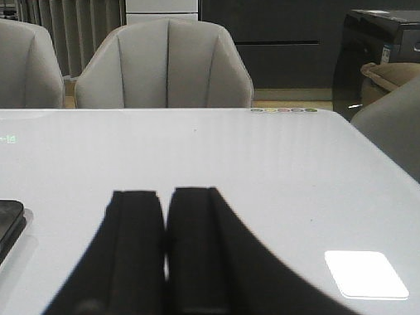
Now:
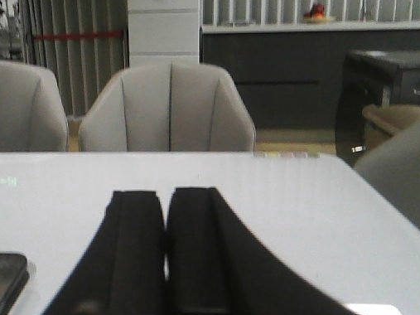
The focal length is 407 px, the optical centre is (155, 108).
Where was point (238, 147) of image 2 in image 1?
[235, 104]
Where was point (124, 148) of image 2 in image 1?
[121, 105]
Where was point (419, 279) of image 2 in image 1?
[412, 226]
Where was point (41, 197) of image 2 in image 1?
[37, 151]
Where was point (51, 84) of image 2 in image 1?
[46, 42]
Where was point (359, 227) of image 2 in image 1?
[353, 177]
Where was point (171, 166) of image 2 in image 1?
[167, 121]
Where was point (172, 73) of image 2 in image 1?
[170, 30]
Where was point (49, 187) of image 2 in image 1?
[45, 142]
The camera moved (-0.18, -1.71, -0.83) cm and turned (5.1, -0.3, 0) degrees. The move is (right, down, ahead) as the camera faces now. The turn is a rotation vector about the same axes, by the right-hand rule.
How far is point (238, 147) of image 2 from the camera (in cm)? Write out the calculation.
Same point in image 1: (235, 104)
Lens distortion: small
Without the rotation = (235, 104) rotated by (-5.1, 0.3, 0) degrees = (237, 140)
Parallax in y = 140 - 147 = -7 px, too small to triangulate
Depth ≈ 105.2 cm
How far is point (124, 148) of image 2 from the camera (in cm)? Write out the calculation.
Same point in image 1: (121, 105)
Lens distortion: small
Without the rotation = (121, 105) rotated by (-5.1, 0.3, 0) degrees = (123, 141)
Parallax in y = 141 - 148 = -7 px, too small to triangulate
Depth ≈ 116.9 cm
